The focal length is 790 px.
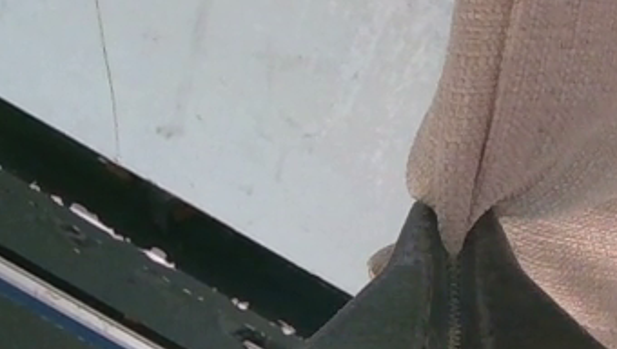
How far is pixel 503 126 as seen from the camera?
130 millimetres

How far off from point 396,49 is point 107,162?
0.365 feet

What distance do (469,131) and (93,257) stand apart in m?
0.194

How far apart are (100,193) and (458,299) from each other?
7.54 inches

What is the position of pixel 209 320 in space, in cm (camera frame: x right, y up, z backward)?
(-3.2, -5.0, -28.5)

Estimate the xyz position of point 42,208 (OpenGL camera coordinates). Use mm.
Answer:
(-86, -10, -283)

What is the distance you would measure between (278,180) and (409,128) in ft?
0.156

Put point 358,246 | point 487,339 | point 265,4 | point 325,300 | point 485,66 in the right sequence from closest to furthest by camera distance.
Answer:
point 487,339, point 485,66, point 265,4, point 358,246, point 325,300

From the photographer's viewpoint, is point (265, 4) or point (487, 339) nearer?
point (487, 339)

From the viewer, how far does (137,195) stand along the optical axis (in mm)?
266

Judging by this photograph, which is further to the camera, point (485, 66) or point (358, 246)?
point (358, 246)

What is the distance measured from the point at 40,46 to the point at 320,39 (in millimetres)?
89

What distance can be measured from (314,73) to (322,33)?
0.012 m

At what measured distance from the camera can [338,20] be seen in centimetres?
19.4

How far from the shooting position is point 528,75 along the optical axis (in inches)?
5.01

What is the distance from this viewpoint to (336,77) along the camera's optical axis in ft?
0.670

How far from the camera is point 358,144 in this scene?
0.703 feet

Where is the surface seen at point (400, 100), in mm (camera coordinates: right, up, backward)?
(24, 19, -201)

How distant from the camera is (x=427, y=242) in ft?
0.388

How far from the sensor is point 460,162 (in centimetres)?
12.6

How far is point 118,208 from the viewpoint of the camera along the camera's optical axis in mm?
271

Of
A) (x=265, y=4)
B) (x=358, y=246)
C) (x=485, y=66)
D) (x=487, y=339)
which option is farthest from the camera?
(x=358, y=246)

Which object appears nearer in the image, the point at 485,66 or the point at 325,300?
the point at 485,66
